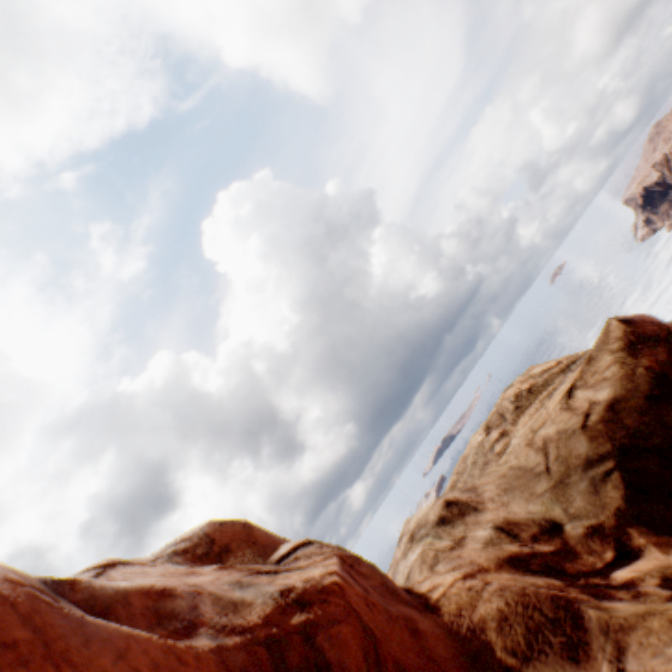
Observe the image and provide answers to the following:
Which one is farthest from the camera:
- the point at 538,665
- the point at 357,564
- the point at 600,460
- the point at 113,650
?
the point at 600,460

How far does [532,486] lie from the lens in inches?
422

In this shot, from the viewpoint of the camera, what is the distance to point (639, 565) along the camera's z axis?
7.61 meters

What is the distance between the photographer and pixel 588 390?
1064cm

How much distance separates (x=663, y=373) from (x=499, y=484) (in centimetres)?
378

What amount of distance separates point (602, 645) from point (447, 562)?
11.7 ft

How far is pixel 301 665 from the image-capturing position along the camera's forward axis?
5.12 meters

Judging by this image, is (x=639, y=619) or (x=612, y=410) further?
(x=612, y=410)

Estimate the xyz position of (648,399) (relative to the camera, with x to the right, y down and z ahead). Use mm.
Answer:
(5133, 1003, 9409)

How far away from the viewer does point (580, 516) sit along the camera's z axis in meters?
9.31

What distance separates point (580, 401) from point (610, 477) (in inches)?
73.1

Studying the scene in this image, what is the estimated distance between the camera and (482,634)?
258 inches

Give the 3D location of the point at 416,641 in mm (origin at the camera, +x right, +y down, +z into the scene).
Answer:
(871, 3137, 6372)

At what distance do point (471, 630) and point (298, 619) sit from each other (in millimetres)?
2158

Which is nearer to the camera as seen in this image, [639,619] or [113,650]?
[113,650]

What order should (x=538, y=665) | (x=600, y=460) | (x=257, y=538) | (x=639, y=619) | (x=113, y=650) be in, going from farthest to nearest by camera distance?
(x=257, y=538) > (x=600, y=460) > (x=538, y=665) > (x=639, y=619) > (x=113, y=650)

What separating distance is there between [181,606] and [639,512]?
20.8 ft

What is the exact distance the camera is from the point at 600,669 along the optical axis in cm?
551

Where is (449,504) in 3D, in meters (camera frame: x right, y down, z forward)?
(2.31, 3.29, 11.88)

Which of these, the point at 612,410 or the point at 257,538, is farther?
the point at 257,538

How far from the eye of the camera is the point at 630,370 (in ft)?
32.7

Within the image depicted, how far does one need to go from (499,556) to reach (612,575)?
62.8 inches

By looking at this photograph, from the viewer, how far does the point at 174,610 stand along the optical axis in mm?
6012
